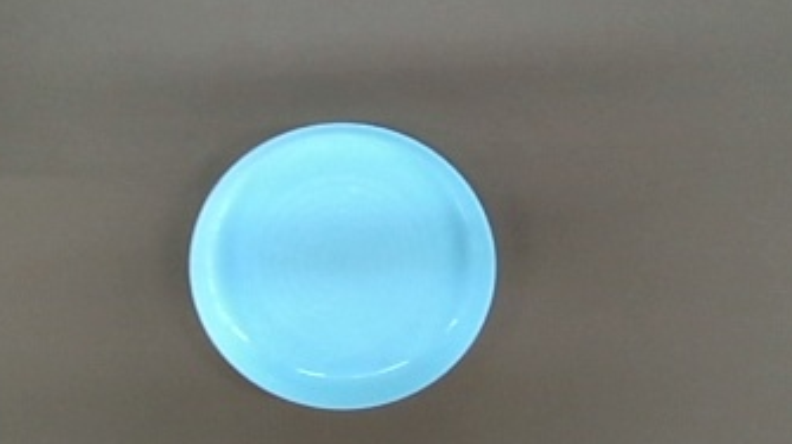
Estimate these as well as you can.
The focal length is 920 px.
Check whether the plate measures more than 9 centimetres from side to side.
yes
